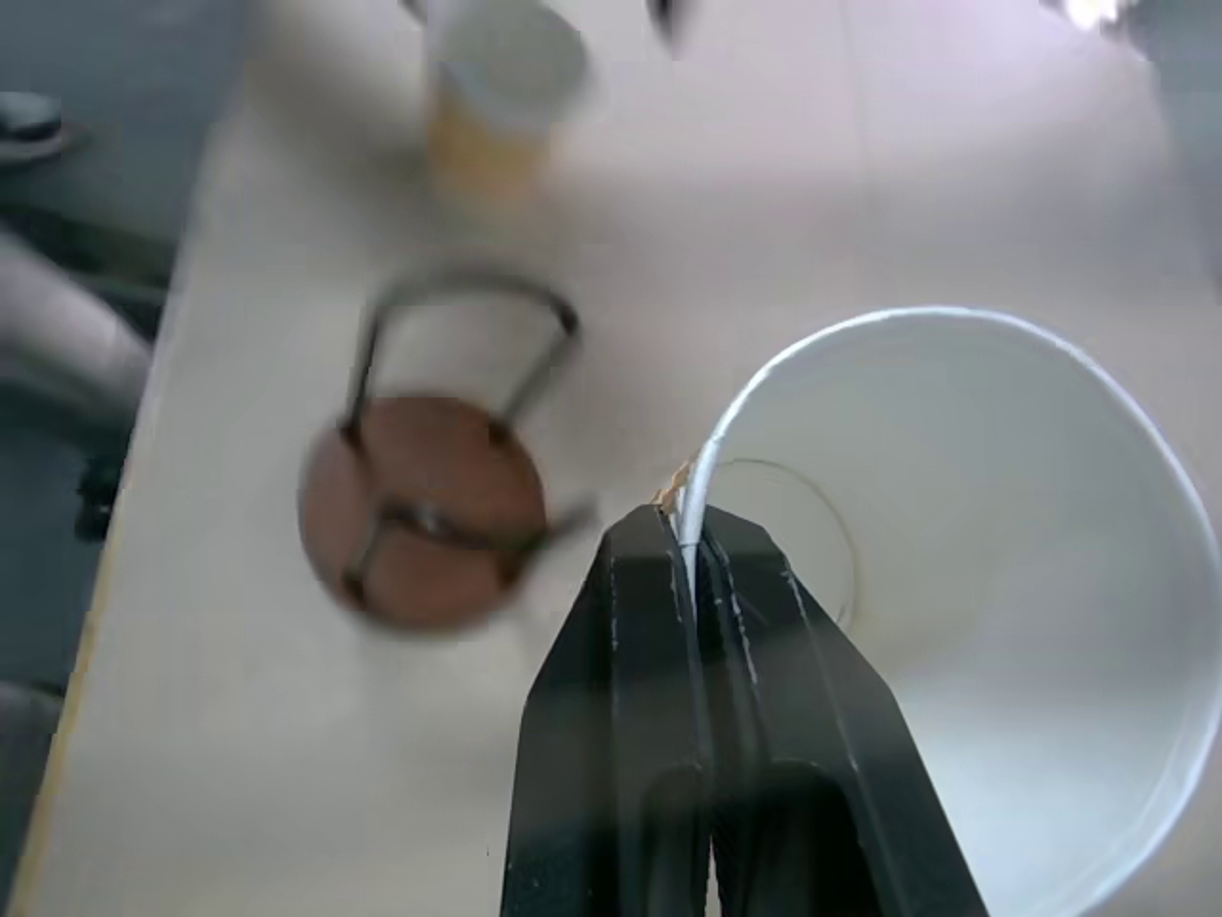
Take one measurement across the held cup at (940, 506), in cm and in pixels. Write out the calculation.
Real span ≈ 7.2 cm
Opposite edges: (804, 338), (1184, 807)
Apparent span = √((1184 - 804)² + (807 - 338)²) = 604 px
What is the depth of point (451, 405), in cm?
33.4
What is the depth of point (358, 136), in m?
0.373
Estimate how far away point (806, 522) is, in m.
0.154
